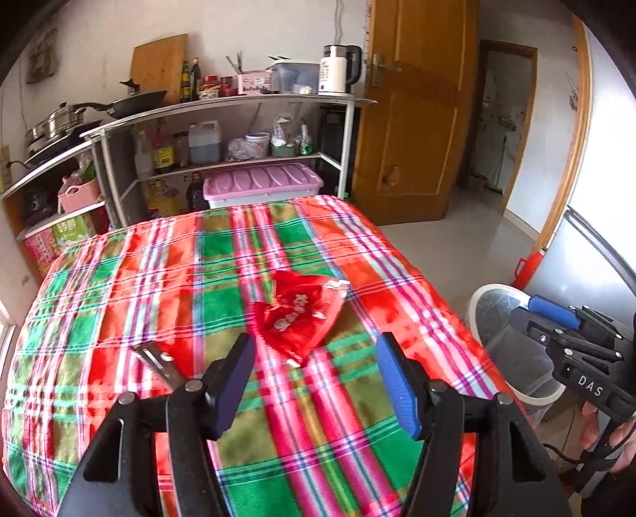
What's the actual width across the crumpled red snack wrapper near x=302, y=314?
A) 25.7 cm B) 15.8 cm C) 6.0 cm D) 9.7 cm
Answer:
C
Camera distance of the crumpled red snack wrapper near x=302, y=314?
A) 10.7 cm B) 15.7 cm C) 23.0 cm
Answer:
C
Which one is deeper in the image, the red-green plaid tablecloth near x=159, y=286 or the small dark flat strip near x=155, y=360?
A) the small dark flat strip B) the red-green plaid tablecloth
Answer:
B
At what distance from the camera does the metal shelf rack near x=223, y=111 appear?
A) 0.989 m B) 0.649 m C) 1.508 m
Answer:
A
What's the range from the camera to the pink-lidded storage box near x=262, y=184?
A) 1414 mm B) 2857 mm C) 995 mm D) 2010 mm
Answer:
C
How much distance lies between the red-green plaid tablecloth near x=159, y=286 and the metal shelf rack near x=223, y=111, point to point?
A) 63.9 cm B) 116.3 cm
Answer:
B
